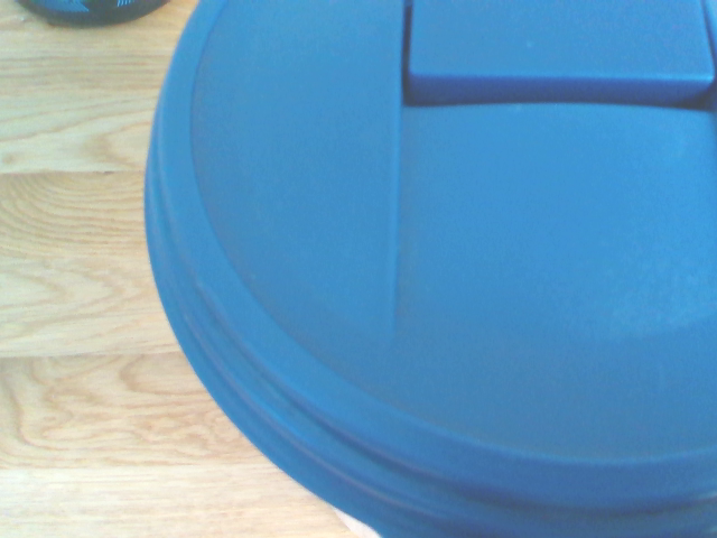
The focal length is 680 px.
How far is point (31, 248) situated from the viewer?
1.111 ft

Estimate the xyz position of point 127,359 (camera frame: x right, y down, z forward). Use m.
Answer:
(-0.107, 0.044, 0.313)

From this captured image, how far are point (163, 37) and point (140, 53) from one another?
0.053ft

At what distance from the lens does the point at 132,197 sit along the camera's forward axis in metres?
0.350

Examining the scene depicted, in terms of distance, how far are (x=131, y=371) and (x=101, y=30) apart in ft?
0.686

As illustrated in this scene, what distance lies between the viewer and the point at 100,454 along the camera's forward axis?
0.295 meters

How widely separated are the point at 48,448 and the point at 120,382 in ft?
0.128

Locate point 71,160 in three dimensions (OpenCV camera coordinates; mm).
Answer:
(-152, -54, 361)

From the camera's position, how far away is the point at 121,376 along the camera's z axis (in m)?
0.310

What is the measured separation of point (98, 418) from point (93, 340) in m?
0.037

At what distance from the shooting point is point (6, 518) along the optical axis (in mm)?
283

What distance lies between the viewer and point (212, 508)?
0.932 feet

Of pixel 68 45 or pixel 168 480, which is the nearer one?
pixel 168 480

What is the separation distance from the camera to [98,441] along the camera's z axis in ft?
0.974

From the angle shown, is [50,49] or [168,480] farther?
[50,49]

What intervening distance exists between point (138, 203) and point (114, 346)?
7.7cm

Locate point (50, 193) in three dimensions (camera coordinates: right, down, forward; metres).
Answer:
(-0.159, -0.036, 0.352)

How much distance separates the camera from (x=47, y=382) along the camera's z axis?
0.309 metres

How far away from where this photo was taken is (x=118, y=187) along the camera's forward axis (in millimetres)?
353

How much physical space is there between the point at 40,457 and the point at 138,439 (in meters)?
0.041
